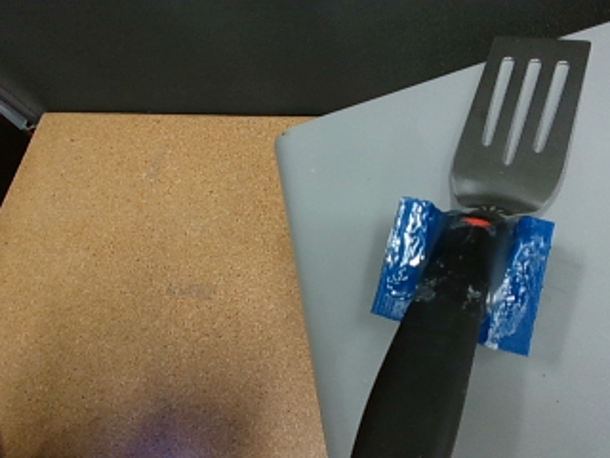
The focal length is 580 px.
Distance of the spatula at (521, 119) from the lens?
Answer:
24.2 centimeters
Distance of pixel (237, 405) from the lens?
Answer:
48.7 centimeters
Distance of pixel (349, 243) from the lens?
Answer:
24.5 centimeters
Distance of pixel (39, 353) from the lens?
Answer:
55.6 centimeters
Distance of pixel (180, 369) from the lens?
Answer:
51.3 centimeters
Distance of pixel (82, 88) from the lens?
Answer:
63.3 centimeters
